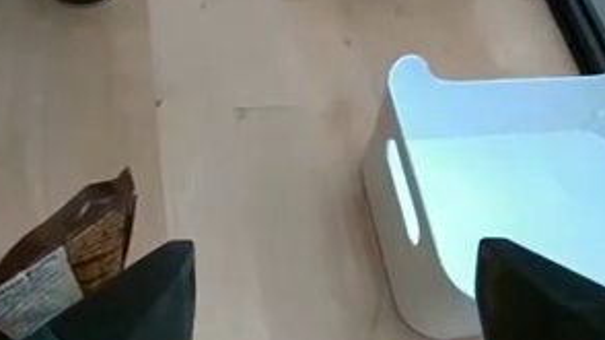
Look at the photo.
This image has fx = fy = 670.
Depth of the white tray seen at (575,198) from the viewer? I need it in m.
approx. 0.42 m

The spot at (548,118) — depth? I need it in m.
approx. 0.43 m

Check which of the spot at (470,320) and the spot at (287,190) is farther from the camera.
the spot at (287,190)

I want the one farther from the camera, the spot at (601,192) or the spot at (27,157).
the spot at (601,192)

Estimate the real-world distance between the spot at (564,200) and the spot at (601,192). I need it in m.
approx. 0.03 m

